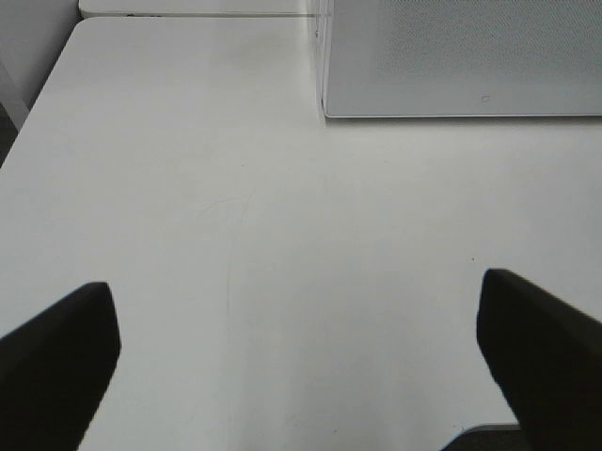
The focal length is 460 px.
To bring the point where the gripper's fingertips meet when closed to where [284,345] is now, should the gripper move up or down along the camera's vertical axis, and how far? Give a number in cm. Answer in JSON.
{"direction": "down", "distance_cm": 8.0}

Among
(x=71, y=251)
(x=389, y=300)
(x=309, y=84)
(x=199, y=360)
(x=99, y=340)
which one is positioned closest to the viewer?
(x=99, y=340)

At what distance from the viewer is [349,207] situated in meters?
0.464

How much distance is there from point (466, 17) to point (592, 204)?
223 millimetres

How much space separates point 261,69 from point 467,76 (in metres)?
0.263

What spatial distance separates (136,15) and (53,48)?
0.427ft

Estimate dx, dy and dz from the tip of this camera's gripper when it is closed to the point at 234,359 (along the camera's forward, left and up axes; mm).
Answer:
(243, 50, -89)

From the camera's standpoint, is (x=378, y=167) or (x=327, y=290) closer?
(x=327, y=290)

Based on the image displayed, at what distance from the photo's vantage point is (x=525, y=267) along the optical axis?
419 mm

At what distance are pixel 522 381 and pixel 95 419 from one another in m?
0.324

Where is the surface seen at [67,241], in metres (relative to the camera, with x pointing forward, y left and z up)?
(0.435, 0.216, -0.034)

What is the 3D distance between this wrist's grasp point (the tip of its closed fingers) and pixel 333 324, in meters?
0.272

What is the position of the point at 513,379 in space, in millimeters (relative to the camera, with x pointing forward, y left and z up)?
(107, -49, -40)

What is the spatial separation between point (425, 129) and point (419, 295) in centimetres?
21.9

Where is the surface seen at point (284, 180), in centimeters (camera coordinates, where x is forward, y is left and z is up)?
(48.7, 1.5, 2.5)

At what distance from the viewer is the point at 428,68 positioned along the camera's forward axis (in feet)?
1.589

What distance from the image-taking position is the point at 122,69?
24.15 inches

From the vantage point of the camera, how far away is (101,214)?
17.97 inches

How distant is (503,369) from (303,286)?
300 millimetres

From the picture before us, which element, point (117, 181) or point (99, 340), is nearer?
point (99, 340)

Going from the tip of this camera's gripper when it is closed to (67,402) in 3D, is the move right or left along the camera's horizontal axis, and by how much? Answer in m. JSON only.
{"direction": "left", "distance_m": 0.048}

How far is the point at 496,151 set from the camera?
514mm

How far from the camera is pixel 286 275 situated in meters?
0.413

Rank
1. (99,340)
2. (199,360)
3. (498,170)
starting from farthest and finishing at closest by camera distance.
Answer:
(498,170) > (199,360) > (99,340)

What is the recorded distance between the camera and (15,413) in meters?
0.080

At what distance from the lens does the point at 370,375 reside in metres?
0.357

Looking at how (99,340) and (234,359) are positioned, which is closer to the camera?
(99,340)
